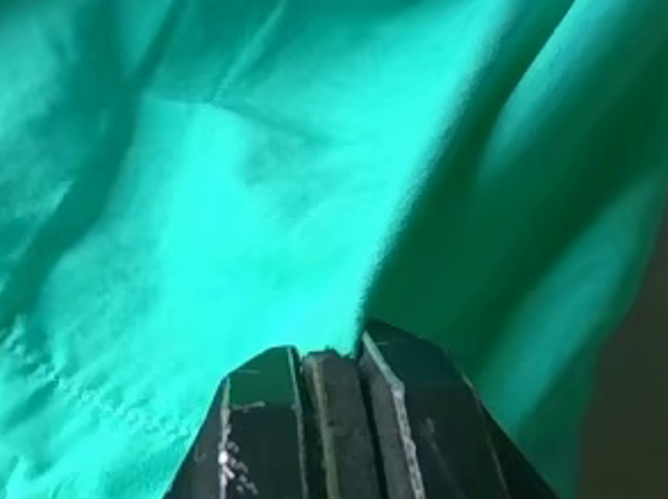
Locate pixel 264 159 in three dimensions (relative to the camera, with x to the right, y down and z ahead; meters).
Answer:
(-0.013, -0.017, 0.171)

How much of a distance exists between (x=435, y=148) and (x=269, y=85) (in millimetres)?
89

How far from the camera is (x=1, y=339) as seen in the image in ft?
0.478

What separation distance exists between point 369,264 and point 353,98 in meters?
0.089

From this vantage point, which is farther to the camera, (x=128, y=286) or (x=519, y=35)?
(x=128, y=286)

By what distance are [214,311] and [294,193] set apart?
0.095ft

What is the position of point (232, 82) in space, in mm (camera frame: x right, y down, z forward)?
(-21, -34, 187)

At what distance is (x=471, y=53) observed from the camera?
0.369ft

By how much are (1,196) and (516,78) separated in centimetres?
9.8

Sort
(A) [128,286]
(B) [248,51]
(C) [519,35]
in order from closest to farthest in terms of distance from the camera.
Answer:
(C) [519,35], (A) [128,286], (B) [248,51]

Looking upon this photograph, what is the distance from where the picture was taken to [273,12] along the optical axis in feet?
0.636

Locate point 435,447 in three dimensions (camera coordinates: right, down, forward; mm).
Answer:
(8, 15, 68)

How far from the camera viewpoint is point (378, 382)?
0.254 feet

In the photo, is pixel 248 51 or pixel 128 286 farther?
pixel 248 51

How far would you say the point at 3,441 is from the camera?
13.6 cm

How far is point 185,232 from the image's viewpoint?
0.162 meters

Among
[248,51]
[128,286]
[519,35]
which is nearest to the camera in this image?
[519,35]

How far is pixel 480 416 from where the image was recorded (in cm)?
7.2

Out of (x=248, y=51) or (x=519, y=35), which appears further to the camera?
(x=248, y=51)

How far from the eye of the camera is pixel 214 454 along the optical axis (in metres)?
0.067

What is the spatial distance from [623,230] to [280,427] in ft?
0.236

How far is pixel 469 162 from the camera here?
0.107 meters

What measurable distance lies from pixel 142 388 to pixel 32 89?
0.241 ft
